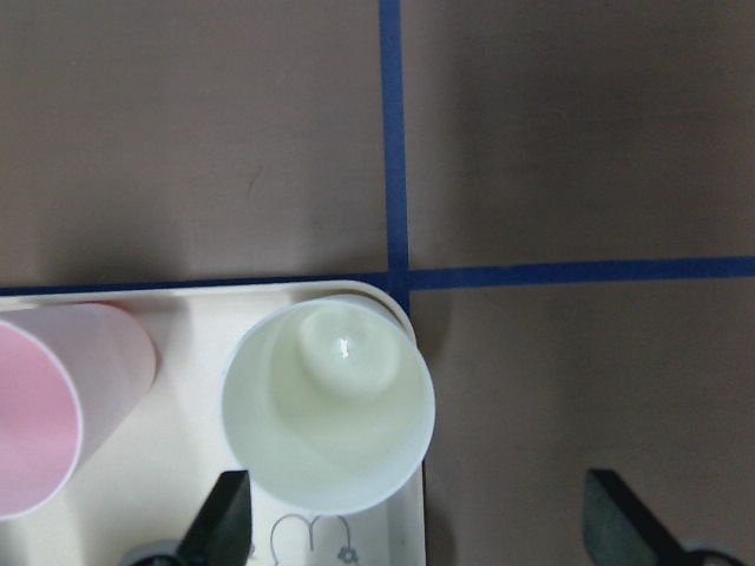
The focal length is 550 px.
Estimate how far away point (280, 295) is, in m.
0.250
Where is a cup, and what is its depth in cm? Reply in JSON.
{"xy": [328, 397], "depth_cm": 24.4}
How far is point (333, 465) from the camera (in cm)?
22.3
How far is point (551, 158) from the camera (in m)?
0.243
